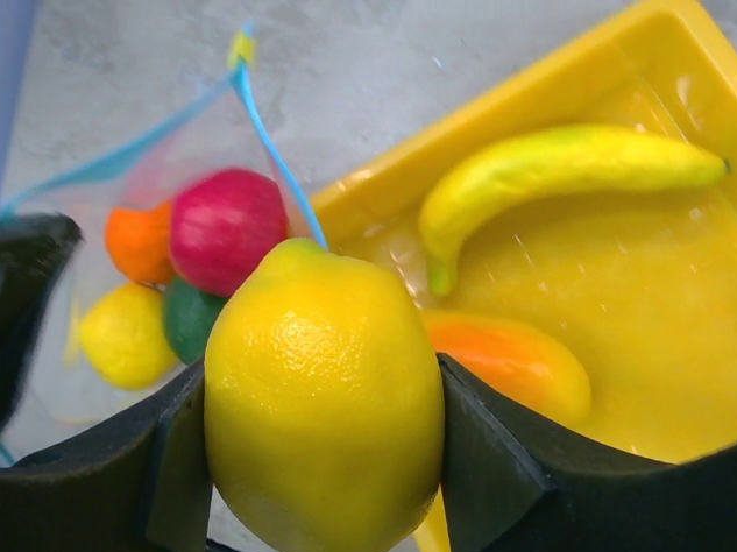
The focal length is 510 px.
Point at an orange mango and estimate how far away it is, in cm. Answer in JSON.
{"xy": [501, 348], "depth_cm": 27.3}
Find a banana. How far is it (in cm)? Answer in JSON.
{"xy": [580, 157], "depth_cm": 24.8}
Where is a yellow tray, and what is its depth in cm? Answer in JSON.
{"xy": [652, 72], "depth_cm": 28.8}
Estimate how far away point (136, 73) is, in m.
0.452
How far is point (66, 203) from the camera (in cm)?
46.9
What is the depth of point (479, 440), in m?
0.102
